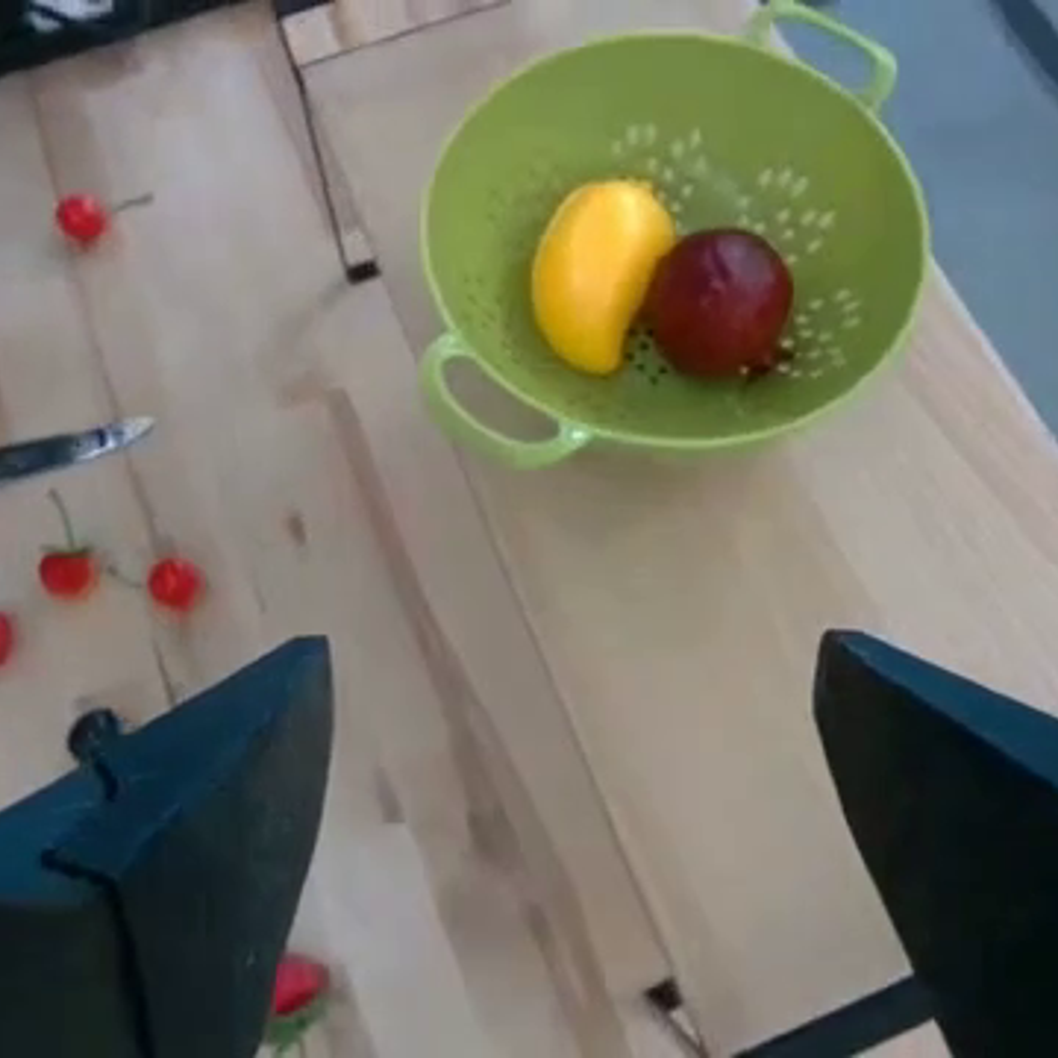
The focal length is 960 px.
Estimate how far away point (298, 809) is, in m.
0.087
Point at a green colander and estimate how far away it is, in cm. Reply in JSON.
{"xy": [692, 113], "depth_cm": 33.0}
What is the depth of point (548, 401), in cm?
30.5
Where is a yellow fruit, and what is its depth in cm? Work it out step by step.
Pixel: (606, 239)
Edges: (557, 353), (632, 184)
Size in pixels = √((632 − 557)² + (353 − 184)²) = 185 px
Physical size ≈ 6.2 cm
Distance from the camera = focal length × physical size ÷ size in pixels = 960 × 6.2 ÷ 185 = 32.2 cm
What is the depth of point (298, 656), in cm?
9.9
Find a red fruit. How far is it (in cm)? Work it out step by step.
Pixel: (718, 307)
Edges: (700, 373), (736, 231)
Size in pixels = √((736 − 700)² + (373 − 231)²) = 146 px
Physical size ≈ 4.6 cm
Distance from the camera = focal length × physical size ÷ size in pixels = 960 × 4.6 ÷ 146 = 30.2 cm
